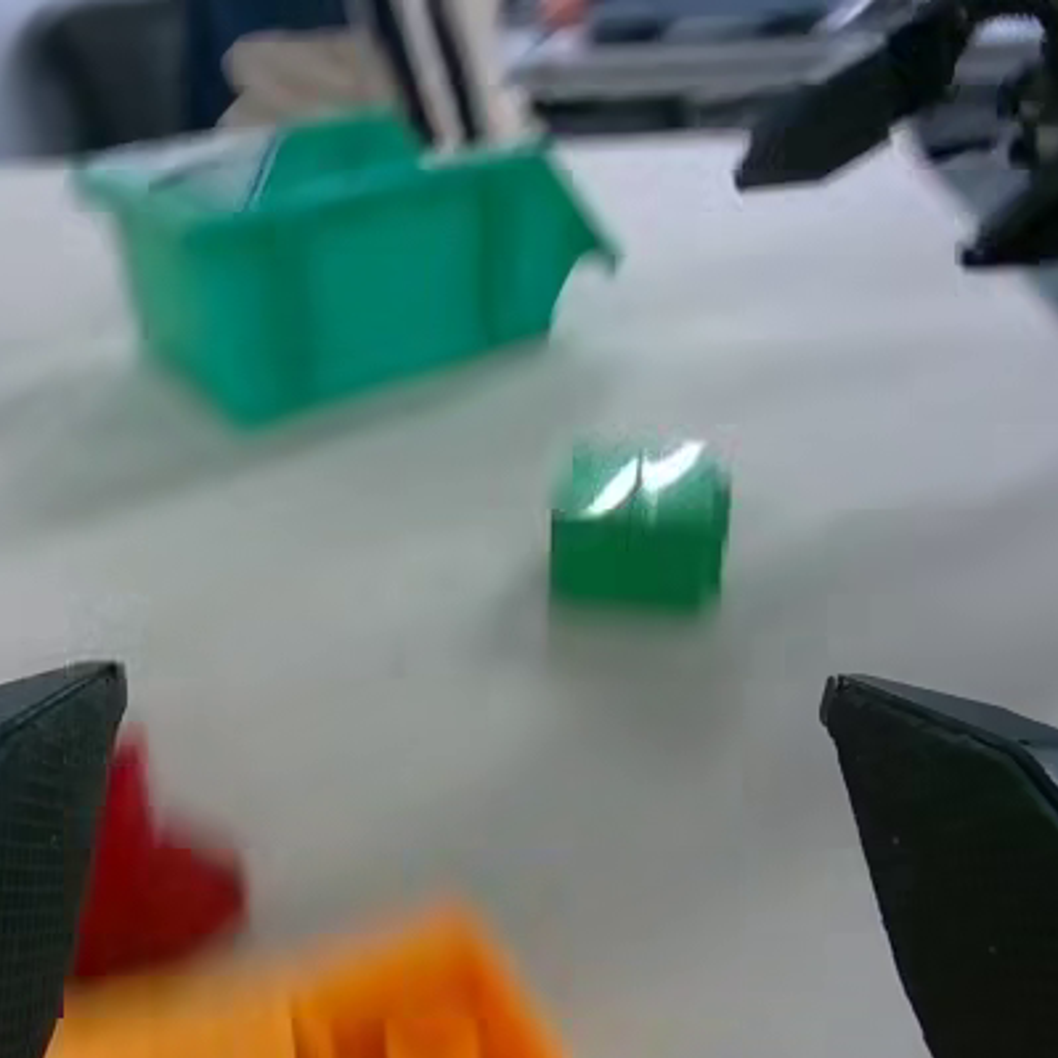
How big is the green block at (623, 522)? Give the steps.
True span ~ 4.1 cm
Edge pixels: (552, 520), (724, 527)
Span in pixels = sqrt((724 - 552)**2 + (527 - 520)**2) = 172 px
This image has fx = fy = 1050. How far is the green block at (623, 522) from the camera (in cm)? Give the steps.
Distance = focal length * true span / span in pixels = 1050 * 4.1 / 172 = 25.0 cm
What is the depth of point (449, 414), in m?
0.38
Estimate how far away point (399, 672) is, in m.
0.25
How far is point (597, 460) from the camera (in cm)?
27.5
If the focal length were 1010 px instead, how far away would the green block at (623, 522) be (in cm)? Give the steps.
Distance = focal length * true span / span in pixels = 1010 * 4.1 / 172 = 24.1 cm
